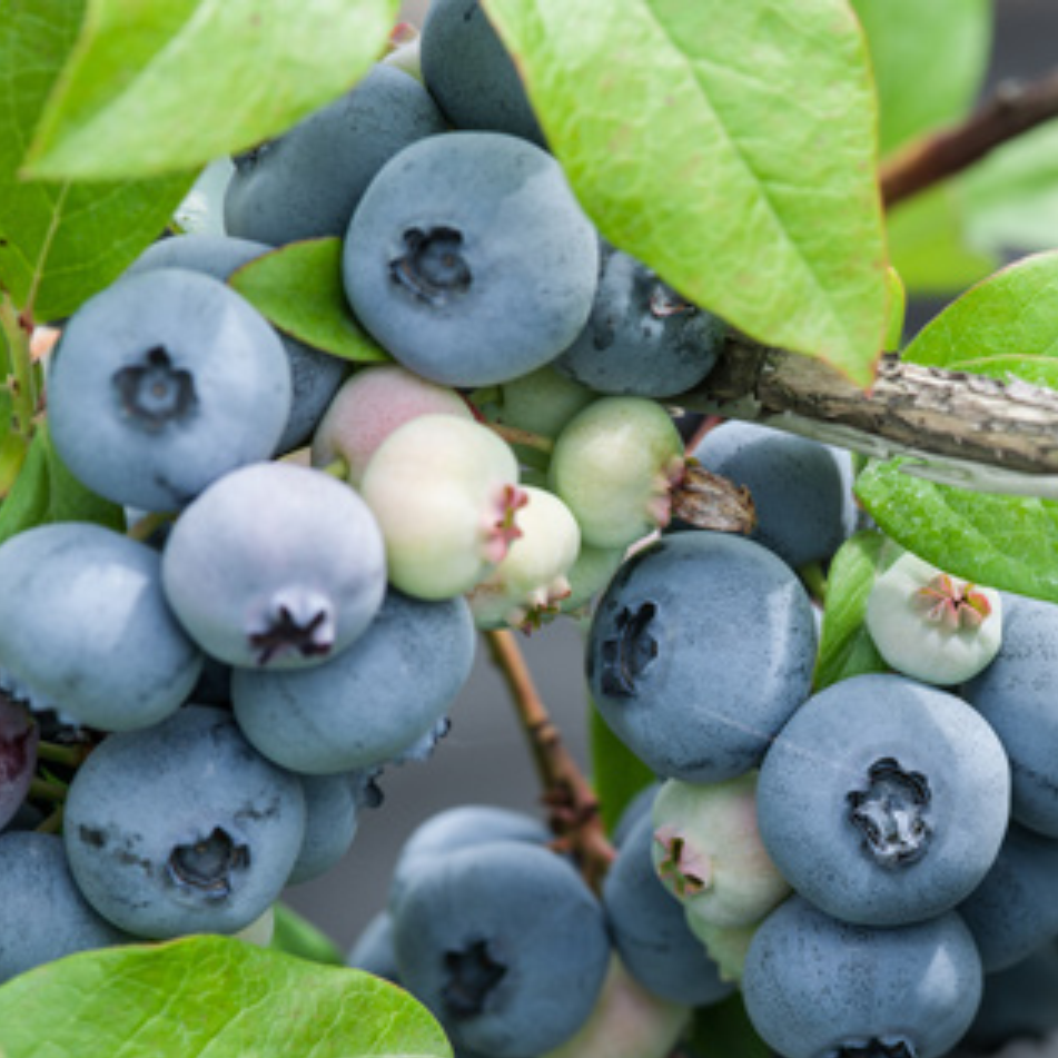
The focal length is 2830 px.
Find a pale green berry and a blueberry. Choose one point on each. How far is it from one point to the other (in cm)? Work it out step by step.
Pale green berry: at (932, 622), depth ≈ 17.2 cm
Blueberry: at (882, 799), depth ≈ 16.9 cm
Offset across the image ≈ 1.1 cm
Depth offset = 17.2 - 16.9 = 0.3 cm
Total distance = √(offset across the image² + depth offset²) = √(1.1² + 0.3²) = 1.1 cm
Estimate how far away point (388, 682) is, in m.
0.162
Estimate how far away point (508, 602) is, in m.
0.168
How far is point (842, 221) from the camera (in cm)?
15.4
